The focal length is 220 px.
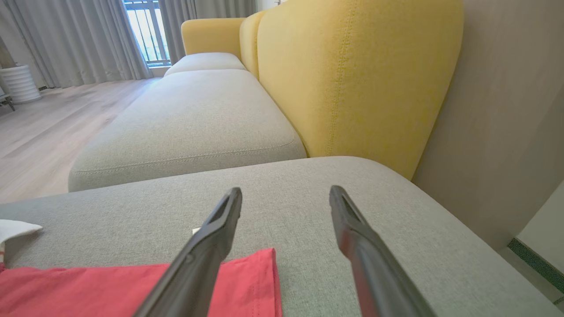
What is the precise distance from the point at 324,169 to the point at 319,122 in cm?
19.0

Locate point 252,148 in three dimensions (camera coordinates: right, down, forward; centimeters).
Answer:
(-7.1, -6.7, 51.3)

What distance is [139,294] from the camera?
0.178 m

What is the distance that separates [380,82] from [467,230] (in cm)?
31.4

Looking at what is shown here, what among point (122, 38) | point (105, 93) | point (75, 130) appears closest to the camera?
point (75, 130)

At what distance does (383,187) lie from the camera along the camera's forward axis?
1.081ft

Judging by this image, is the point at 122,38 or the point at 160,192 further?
the point at 122,38

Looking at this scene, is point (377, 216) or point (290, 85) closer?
point (377, 216)

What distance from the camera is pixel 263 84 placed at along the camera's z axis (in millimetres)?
1224

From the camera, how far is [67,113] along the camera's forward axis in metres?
1.851

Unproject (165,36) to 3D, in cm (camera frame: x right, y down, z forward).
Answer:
(-160.0, -191.8, 289.8)

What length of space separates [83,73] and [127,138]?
3558mm

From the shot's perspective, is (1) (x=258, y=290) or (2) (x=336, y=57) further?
(2) (x=336, y=57)

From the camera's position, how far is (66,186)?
96.5cm

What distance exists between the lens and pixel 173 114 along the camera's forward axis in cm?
61.3

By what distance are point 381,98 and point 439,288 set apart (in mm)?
385

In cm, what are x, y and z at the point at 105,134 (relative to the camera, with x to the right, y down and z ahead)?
(-44.9, -10.8, 54.1)

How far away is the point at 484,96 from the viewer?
0.436 m

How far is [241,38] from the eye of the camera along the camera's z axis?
6.837ft

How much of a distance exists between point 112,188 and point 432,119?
67.9 centimetres

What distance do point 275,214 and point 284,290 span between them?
0.096 m

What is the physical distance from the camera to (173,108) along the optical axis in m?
0.661

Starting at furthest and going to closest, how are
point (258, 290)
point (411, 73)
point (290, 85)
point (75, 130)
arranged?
point (75, 130) > point (290, 85) > point (411, 73) > point (258, 290)
